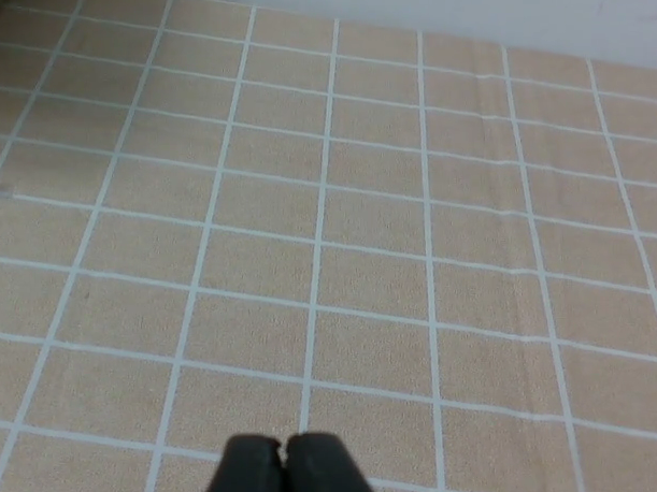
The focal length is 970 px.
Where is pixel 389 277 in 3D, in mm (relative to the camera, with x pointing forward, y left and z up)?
(402, -25, -13)

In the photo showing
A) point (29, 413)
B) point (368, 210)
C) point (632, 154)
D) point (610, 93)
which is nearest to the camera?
point (29, 413)

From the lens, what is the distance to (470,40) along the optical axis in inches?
22.39

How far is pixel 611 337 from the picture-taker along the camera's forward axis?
396 mm

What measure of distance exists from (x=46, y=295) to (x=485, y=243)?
0.616ft

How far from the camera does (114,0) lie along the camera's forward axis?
54.4 cm

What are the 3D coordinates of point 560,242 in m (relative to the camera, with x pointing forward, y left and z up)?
(0.438, -0.101, 0.002)

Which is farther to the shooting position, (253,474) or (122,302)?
(122,302)

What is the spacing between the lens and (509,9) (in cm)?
56.1

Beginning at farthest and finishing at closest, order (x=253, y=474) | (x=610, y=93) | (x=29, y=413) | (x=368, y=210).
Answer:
(x=610, y=93), (x=368, y=210), (x=29, y=413), (x=253, y=474)

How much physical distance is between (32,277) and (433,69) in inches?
10.40

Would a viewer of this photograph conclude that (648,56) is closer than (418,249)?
No

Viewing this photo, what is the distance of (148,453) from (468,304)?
0.15m

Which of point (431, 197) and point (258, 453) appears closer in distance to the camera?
point (258, 453)

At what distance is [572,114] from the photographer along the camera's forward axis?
1.715 ft

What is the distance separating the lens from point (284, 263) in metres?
0.40

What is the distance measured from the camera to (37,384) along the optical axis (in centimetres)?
33.1

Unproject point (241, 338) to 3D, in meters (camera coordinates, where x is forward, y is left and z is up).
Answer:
(0.363, 0.033, -0.035)

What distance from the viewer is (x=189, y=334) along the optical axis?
360 millimetres

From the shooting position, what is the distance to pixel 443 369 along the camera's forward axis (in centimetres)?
36.8

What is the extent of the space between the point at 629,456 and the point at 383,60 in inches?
10.48

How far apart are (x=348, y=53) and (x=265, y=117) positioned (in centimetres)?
8.4

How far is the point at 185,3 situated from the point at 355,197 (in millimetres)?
188
